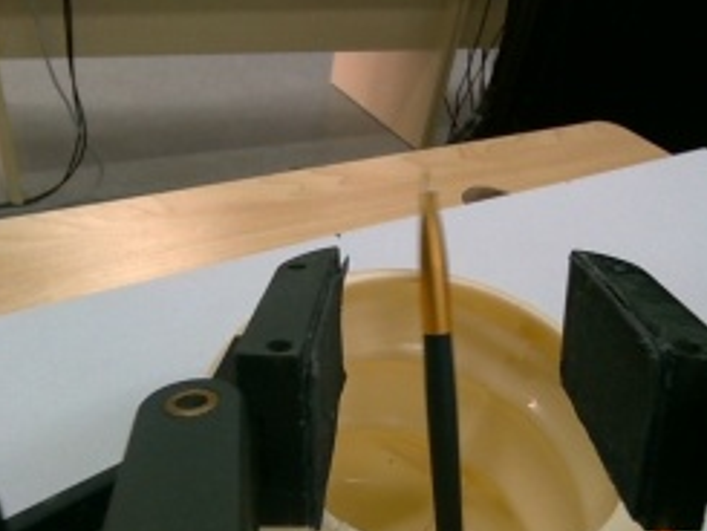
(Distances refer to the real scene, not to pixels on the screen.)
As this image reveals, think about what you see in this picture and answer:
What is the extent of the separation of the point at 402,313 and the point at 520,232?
0.243m

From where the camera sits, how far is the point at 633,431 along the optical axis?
0.080m

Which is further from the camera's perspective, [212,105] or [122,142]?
[212,105]

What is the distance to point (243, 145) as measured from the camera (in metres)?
1.889

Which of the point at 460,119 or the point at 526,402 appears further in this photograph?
the point at 460,119

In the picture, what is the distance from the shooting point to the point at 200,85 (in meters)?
2.180

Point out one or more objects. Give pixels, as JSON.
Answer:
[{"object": "brush", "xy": [442, 422]}]

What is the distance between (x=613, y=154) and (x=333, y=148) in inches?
57.67

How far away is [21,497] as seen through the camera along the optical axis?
0.202 m

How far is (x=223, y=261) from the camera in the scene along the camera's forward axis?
34.9 cm

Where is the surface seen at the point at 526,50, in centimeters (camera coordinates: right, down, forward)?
(39.9, -49.2, 143.2)

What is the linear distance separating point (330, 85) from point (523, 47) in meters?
1.053

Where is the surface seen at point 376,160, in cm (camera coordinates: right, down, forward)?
(1.8, -7.9, 47.5)

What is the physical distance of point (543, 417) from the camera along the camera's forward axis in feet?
0.539

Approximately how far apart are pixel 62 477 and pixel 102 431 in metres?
0.021

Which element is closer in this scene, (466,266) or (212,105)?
(466,266)

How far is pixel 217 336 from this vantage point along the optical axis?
0.893 ft

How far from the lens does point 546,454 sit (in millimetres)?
164
